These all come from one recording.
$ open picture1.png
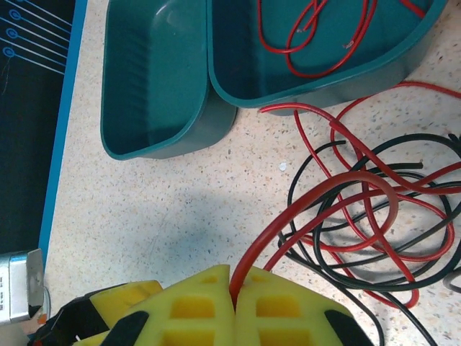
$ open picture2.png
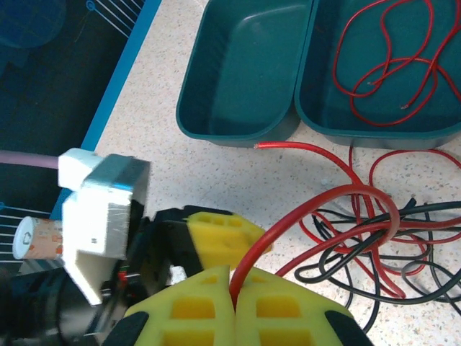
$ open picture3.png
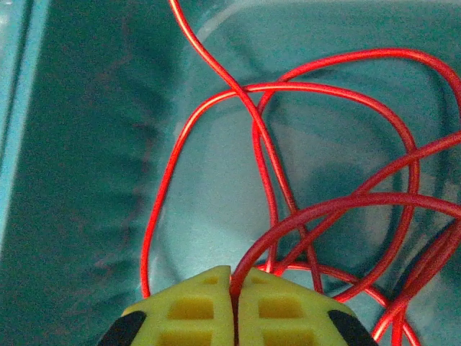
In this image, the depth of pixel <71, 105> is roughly 3.6 in.
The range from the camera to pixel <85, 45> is 3.6 in.
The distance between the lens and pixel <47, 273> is 3.7 in.
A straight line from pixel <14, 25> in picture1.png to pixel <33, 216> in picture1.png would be 14.3 in long.
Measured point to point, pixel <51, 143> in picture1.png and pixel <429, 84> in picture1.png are 25.1 in apart.
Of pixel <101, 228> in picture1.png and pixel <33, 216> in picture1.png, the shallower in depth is pixel <101, 228> in picture1.png.
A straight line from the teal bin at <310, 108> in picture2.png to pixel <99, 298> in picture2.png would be 10.5 in long.
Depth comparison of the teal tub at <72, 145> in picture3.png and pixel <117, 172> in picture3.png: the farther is pixel <117, 172> in picture3.png.
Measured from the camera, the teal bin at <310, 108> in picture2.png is 12.4 in away.
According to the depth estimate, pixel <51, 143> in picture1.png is 22.7 in from the camera.
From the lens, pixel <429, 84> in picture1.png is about 7.7 in away.
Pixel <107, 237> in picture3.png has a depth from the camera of 4.6 in.
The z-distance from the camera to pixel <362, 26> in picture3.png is 4.3 in.
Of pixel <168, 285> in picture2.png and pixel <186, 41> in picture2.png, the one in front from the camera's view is pixel <168, 285> in picture2.png.
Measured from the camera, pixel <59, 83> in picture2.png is 21.6 in away.
